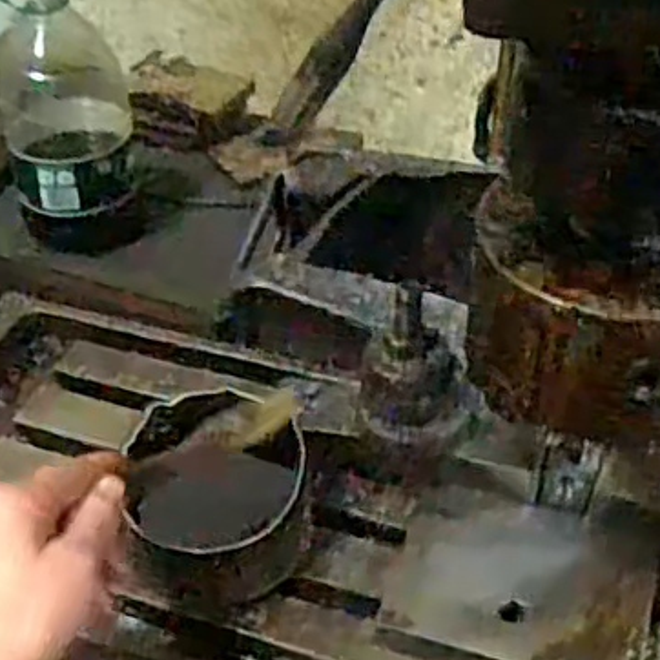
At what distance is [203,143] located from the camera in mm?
1680

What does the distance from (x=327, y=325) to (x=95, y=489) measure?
31.6 cm

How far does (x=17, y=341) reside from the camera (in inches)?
28.99

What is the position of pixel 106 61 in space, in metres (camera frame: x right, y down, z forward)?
(-0.307, -0.363, 1.450)

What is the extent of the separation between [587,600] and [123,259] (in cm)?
116.3

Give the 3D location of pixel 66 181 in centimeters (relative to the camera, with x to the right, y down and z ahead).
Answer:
(-37.0, -20.4, 146.5)

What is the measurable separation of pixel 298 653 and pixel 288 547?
0.217 feet

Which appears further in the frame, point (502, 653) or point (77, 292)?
point (77, 292)

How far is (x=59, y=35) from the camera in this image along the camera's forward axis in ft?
4.546

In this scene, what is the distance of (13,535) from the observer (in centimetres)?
40.5

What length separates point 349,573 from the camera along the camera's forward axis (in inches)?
22.03

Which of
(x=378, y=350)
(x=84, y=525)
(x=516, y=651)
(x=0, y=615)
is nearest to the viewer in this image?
(x=0, y=615)

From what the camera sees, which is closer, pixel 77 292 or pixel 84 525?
pixel 84 525

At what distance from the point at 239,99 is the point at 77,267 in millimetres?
406

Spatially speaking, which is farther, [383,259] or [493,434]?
[383,259]

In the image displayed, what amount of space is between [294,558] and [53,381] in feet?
0.752

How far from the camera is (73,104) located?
1517mm

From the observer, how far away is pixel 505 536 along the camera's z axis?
1.775ft

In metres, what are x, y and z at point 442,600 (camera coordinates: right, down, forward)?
(0.057, 0.139, 0.523)

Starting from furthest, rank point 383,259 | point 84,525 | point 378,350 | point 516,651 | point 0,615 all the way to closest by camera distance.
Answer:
point 383,259, point 378,350, point 516,651, point 84,525, point 0,615

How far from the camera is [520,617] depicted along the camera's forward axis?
51.7cm

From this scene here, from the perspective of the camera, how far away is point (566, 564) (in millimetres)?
528

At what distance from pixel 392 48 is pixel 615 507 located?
137.0cm
